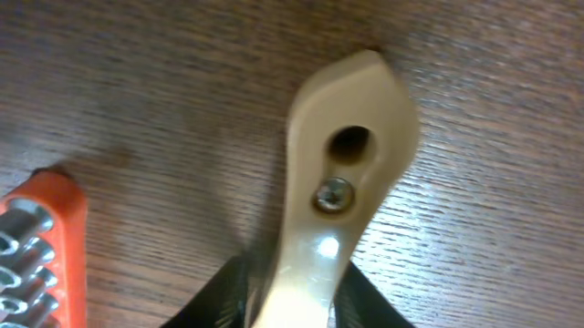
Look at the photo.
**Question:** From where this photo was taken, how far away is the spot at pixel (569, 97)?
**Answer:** I'd estimate 6.6 cm.

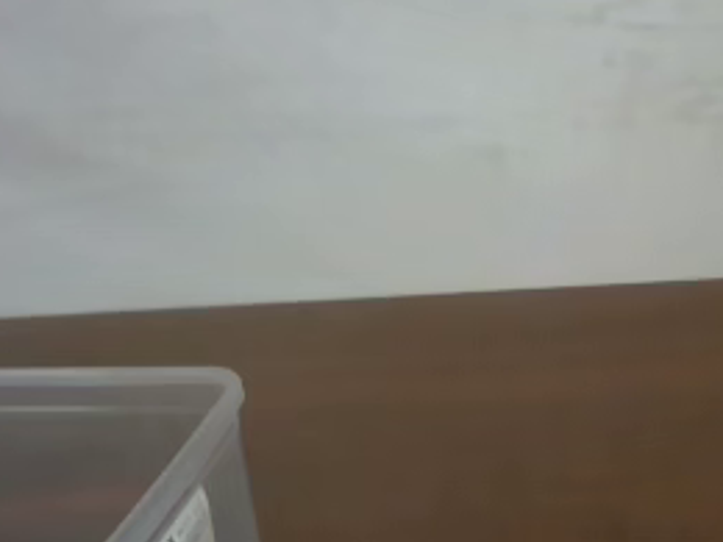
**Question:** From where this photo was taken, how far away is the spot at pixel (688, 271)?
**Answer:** I'd estimate 59.0 cm.

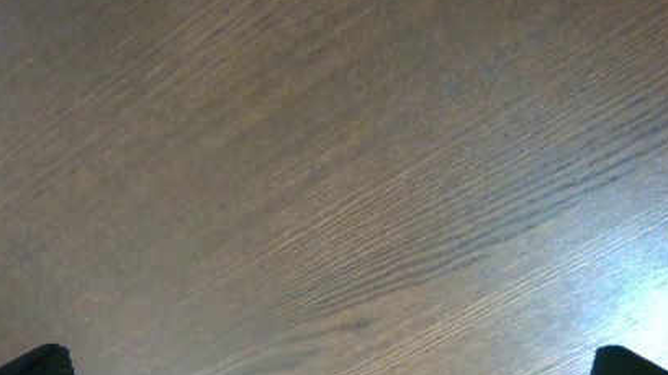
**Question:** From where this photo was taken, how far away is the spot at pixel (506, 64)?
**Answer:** I'd estimate 27.9 cm.

